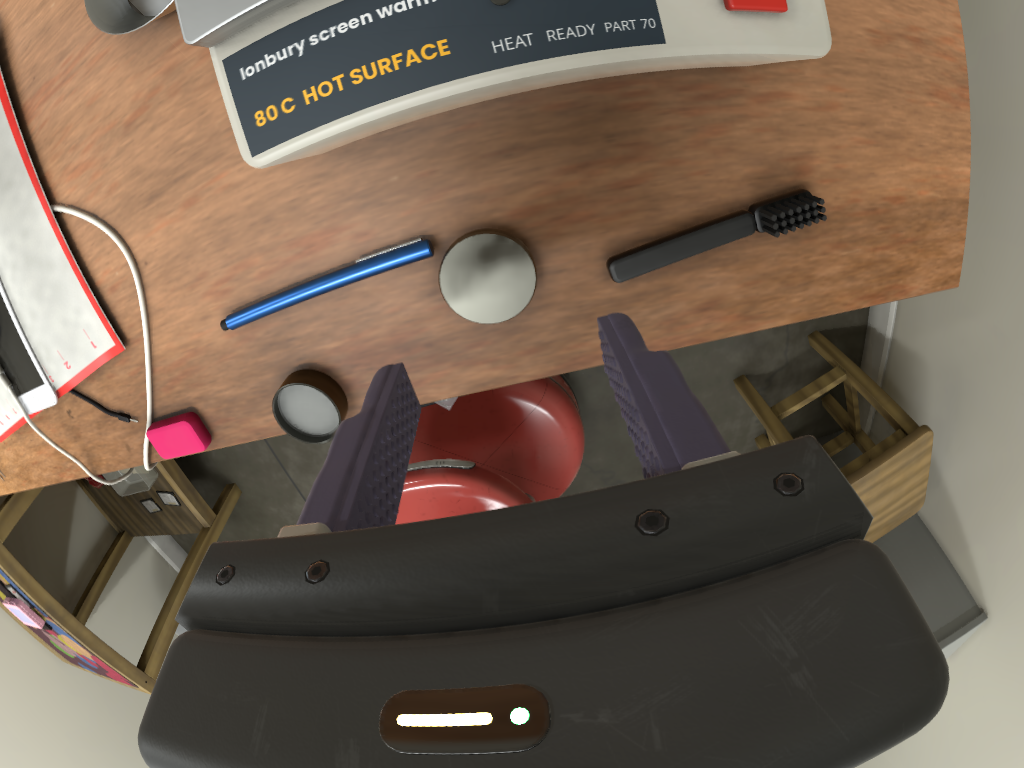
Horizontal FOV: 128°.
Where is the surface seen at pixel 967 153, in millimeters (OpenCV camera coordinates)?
(278, -141, 153)

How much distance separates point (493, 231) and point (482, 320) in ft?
0.136

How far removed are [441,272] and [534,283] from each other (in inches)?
1.61

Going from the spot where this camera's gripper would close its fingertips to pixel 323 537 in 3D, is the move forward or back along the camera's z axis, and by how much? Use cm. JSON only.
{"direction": "back", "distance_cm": 8.3}

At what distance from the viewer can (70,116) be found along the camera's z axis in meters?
0.135

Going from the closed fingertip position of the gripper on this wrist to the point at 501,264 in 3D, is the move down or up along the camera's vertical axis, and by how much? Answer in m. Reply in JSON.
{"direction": "up", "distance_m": 0.045}

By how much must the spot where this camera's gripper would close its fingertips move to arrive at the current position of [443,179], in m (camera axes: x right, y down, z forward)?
(-0.026, -0.080, 0.026)

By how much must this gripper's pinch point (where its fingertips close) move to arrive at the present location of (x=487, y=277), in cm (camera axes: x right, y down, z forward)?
(-0.8, -4.0, 4.3)

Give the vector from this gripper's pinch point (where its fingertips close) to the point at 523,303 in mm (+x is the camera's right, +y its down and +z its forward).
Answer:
(8, -30, 50)

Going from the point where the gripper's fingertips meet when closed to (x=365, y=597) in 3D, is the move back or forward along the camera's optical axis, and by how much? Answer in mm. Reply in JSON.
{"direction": "back", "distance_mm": 95}

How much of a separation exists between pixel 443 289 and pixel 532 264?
4.1cm

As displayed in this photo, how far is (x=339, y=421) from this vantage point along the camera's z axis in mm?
227

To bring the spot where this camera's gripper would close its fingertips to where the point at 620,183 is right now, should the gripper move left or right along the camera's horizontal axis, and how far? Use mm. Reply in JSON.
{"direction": "right", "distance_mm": 49}

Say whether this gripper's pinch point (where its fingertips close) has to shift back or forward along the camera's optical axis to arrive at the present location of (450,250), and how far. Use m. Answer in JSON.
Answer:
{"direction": "forward", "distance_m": 0.036}

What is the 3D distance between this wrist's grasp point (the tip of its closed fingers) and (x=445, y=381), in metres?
0.086

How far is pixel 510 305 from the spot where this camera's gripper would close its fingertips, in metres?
0.058

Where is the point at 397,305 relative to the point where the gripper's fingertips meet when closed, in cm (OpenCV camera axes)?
(-5.1, -3.0, 5.6)

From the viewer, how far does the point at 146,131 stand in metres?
0.151

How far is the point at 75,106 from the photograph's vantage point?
0.133 meters

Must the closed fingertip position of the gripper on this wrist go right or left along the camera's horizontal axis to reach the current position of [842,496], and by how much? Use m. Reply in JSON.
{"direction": "right", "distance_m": 0.048}
